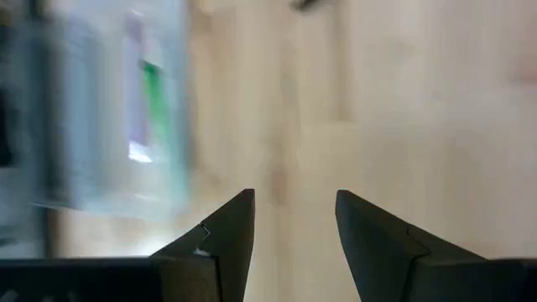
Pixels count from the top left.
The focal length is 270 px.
Input: How far left or right of the fingertips is the supply box near (109, 117)?
a: right: 19 cm
b: left: 19 cm
Output: b
Input: What's the camera's distance to the supply box near (109, 117)?
a: 30 cm
b: 59 cm
Output: a
